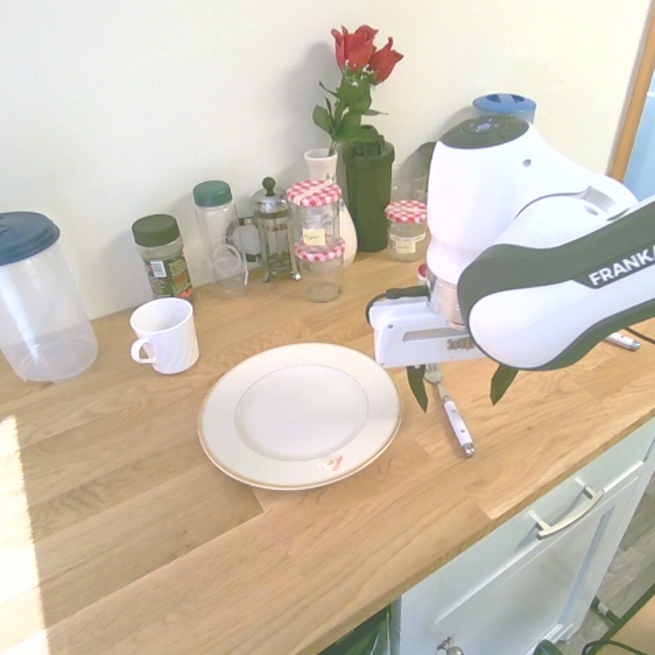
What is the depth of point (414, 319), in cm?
53.1
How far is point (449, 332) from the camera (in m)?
0.550
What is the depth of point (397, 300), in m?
0.532
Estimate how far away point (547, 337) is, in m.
0.347
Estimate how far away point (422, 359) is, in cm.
57.1
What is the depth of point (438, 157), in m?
0.422
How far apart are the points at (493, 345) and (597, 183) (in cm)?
15.0
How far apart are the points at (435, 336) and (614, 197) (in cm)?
22.0
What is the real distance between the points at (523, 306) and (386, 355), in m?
0.238
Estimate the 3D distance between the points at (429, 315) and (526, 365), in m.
0.168
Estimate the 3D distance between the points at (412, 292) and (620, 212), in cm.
20.2
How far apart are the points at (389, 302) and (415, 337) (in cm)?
4.9
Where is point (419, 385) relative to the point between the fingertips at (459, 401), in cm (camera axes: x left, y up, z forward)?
5.3, 2.5, -4.4
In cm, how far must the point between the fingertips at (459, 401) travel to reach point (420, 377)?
8.2
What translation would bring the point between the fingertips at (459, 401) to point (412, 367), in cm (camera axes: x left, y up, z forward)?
6.2, 4.7, -6.6
